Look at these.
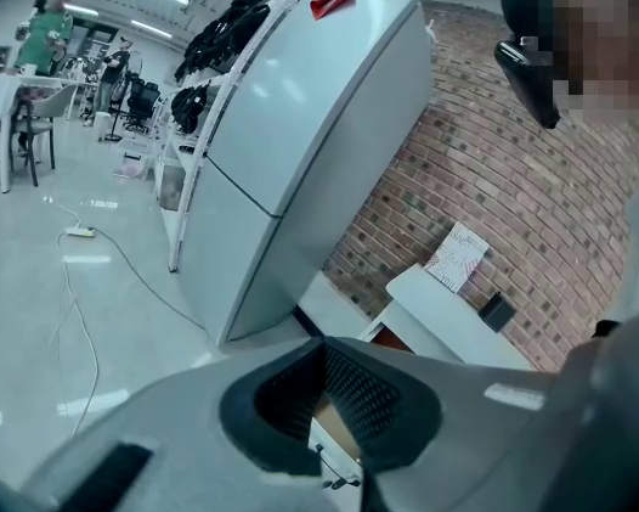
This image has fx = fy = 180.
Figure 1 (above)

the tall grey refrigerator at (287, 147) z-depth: 42.3 cm
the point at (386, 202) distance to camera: 88.9 cm
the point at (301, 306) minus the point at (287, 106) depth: 75.1 cm
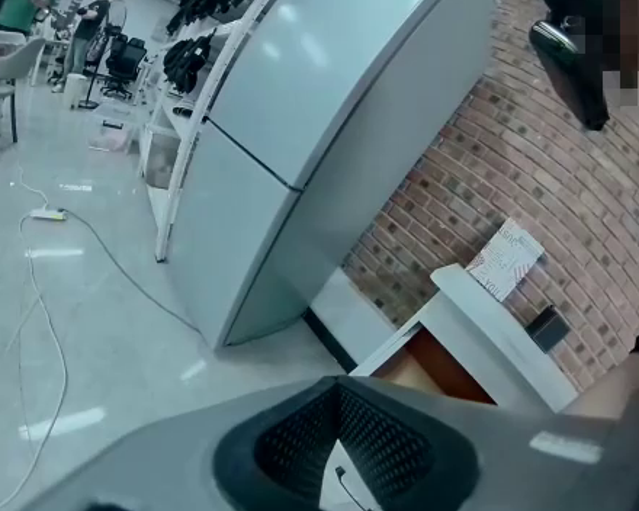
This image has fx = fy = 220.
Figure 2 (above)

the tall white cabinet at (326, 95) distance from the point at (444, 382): 66.4 cm
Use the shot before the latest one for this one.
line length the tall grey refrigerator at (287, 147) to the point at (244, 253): 32.5 cm
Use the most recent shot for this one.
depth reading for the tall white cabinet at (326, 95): 39.9 cm
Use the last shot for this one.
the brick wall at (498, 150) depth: 66.9 cm
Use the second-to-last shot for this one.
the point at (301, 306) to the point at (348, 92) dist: 110.4 cm
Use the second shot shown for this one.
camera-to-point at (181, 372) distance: 65.3 cm
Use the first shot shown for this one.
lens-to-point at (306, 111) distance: 38.5 cm
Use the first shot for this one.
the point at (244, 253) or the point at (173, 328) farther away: the point at (173, 328)
